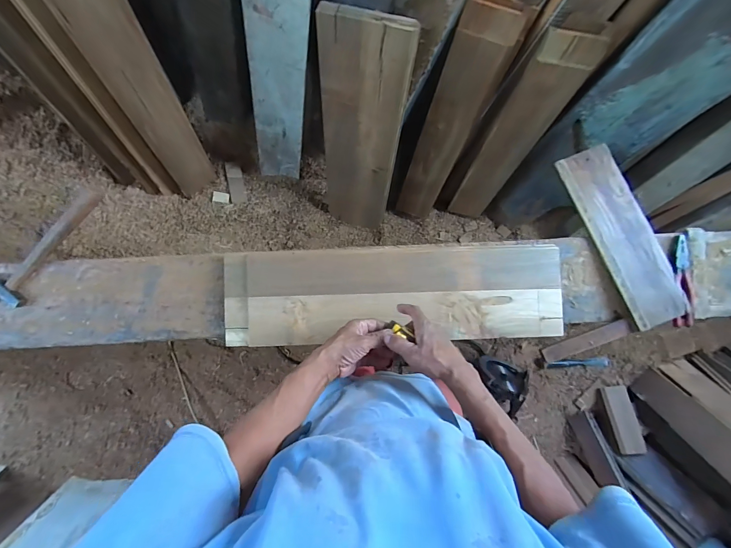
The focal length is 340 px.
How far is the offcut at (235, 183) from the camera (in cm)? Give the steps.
Endpoints: (230, 162), (239, 204)
Real size ≈ 13.9 cm
Size in the image = sqrt((239 - 230)^2 + (204 - 162)^2) = 43 px
Depth = focal length * real size / size in the image = 340 * 13.9 / 43 = 109.9 cm
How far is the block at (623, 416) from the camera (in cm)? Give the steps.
Endpoints: (612, 385), (635, 454)
Real size ≈ 26.0 cm
Size in the image = sqrt((635 - 612)^2 + (454 - 385)^2) = 73 px
Depth = focal length * real size / size in the image = 340 * 26.0 / 73 = 121.1 cm
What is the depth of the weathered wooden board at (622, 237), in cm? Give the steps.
Endpoints: (577, 153), (666, 323)
Real size ≈ 41.1 cm
Size in the image = sqrt((666 - 577)^2 + (323 - 153)^2) = 192 px
Depth = focal length * real size / size in the image = 340 * 41.1 / 192 = 72.8 cm
